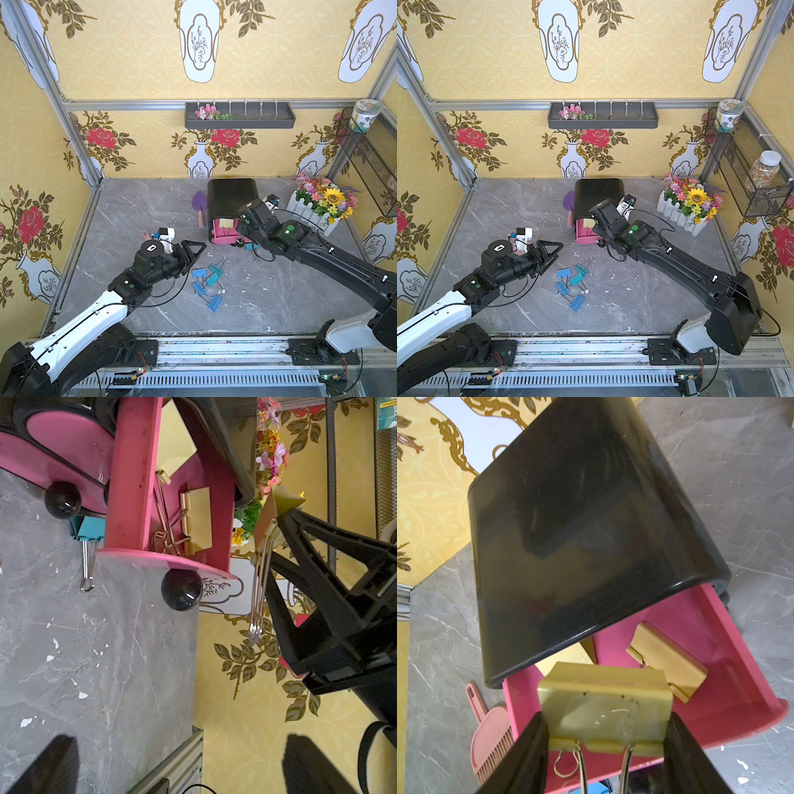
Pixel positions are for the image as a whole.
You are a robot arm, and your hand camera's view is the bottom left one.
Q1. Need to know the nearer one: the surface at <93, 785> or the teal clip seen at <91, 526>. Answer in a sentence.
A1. Comparing how far the surface at <93, 785> and the teal clip seen at <91, 526> are from the camera, the nearer is the teal clip seen at <91, 526>.

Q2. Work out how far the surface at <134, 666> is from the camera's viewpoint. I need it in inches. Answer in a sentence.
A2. Looking through the camera, the surface at <134, 666> is about 19 inches away.

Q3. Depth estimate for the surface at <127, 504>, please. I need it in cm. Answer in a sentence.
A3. Seen from the camera, the surface at <127, 504> lies at a depth of 16 centimetres.

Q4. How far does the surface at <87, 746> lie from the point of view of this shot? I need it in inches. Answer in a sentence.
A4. In camera coordinates, the surface at <87, 746> has a depth of 15 inches.

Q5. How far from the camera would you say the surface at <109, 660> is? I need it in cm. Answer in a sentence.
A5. The surface at <109, 660> appears at a camera distance of 42 centimetres.

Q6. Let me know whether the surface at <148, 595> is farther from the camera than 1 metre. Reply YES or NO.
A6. NO

